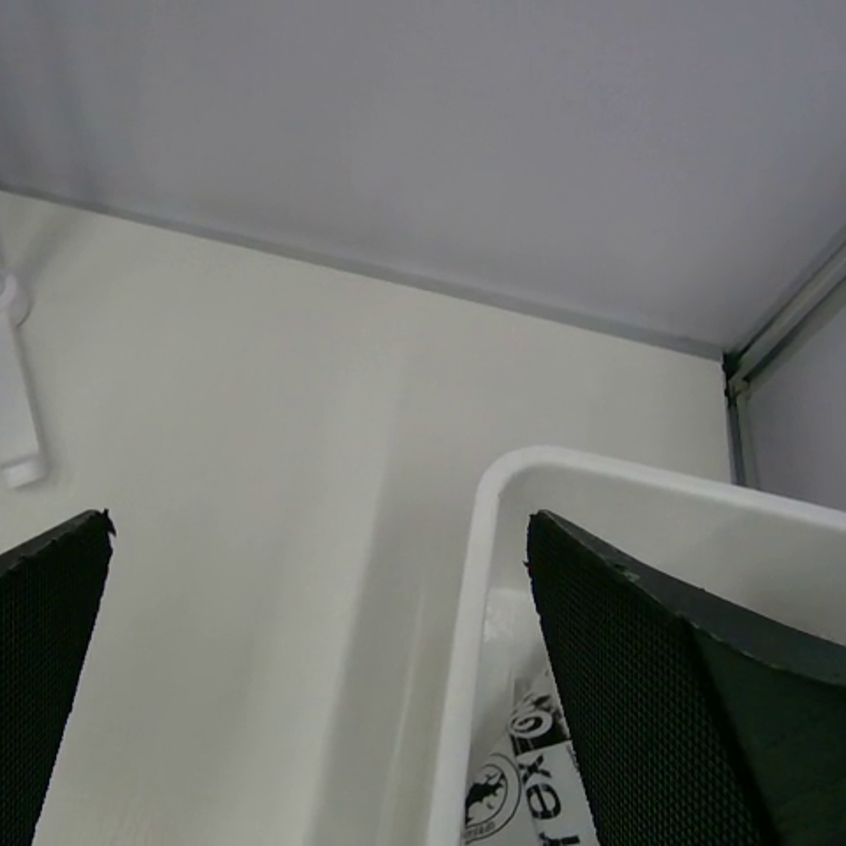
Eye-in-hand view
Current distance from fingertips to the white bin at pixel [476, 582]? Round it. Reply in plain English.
Measured at the fingertips, my distance to the white bin at pixel [476, 582] is 18 cm.
